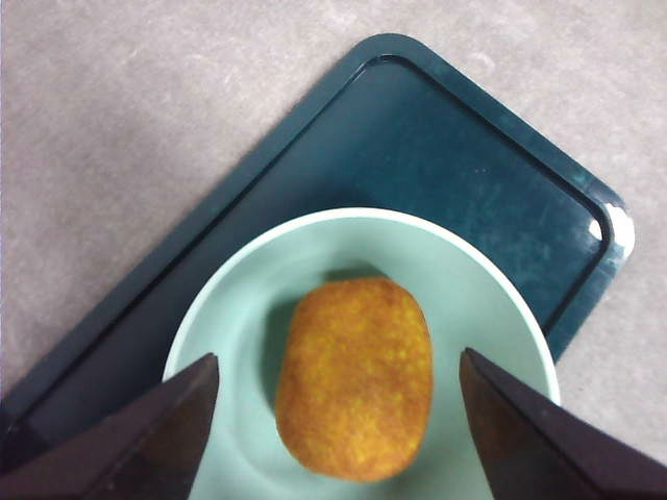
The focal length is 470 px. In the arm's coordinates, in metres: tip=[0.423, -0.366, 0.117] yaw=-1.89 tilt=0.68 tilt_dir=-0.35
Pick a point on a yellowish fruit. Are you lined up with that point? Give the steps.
Yellowish fruit: at (354, 378)
Spot straight below the gripper: (342, 373)
Gap right in the image ≈ 0.004 m
Gap up in the image ≈ -0.002 m
Image right, in the arm's axes = (cos(yaw), sin(yaw)) = (cos(-1.89), sin(-1.89)) = (-0.314, -0.949)
Image up, in the arm's axes = (-sin(yaw), cos(yaw)) = (0.949, -0.314)
Move = gap right × image right + gap up × image up = 0.004 × (-0.314, -0.949) + (-0.002) × (0.949, -0.314) = (-0.003, -0.003) m
Target = tip + move = (0.423, -0.366) + (-0.003, -0.003) = (0.420, -0.369) m
Length of the move = √((-0.003)² + (-0.003)²) = 0.004 m
Lined up (within 0.02 m)? 0.004 < 0.02, so yes
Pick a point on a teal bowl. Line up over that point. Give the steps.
Teal bowl: at (210, 314)
Spot straight below the gripper: (342, 373)
Gap right in the image ≈ -0.043 m
Gap up in the image ≈ 0.018 m
Image right, in the arm's axes = (cos(yaw), sin(yaw)) = (cos(-1.89), sin(-1.89)) = (-0.314, -0.949)
Image up, in the arm's axes = (-sin(yaw), cos(yaw)) = (0.949, -0.314)
Move = gap right × image right + gap up × image up = -0.043 × (-0.314, -0.949) + 0.018 × (0.949, -0.314) = (0.031, 0.035) m
Target = tip + move = (0.423, -0.366) + (0.031, 0.035) = (0.454, -0.331) m
Length of the move = √(0.031² + 0.035²) = 0.047 m
Lined up to begin with (within 0.02 m)? 0.047 ≥ 0.02, so no
